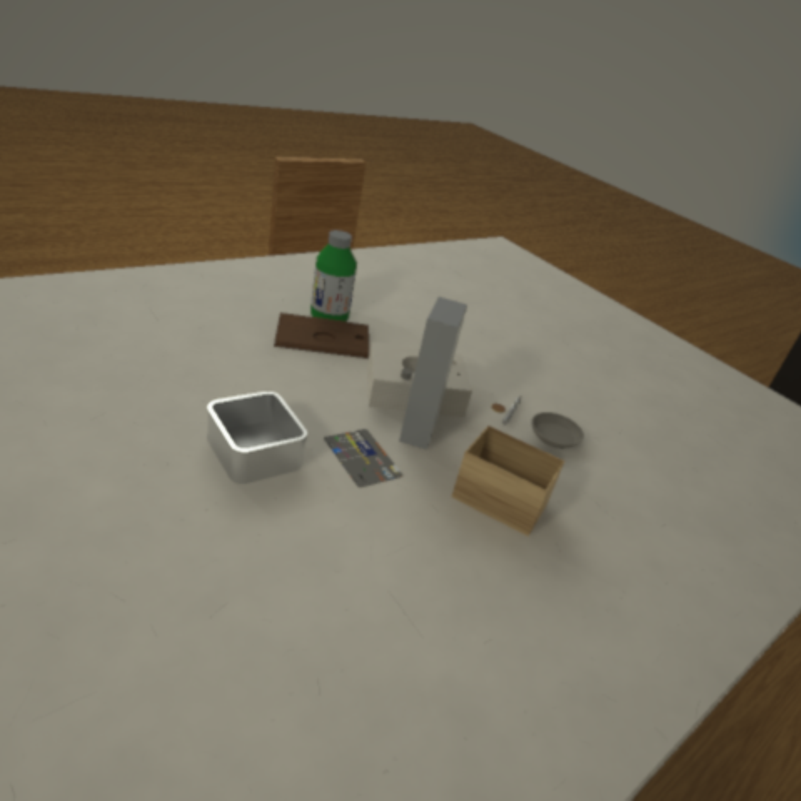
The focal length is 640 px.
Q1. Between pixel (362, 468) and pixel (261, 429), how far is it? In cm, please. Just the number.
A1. 11.7

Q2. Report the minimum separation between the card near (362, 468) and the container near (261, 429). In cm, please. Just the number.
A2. 3.7

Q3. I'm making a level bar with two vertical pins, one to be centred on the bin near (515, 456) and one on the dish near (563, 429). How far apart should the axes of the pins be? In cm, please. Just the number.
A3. 15.9

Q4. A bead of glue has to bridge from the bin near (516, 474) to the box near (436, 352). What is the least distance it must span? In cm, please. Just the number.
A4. 5.7

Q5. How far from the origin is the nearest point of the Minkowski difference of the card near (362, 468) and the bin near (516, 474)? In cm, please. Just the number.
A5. 5.5

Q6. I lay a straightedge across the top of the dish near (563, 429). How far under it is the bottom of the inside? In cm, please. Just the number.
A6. 1.1

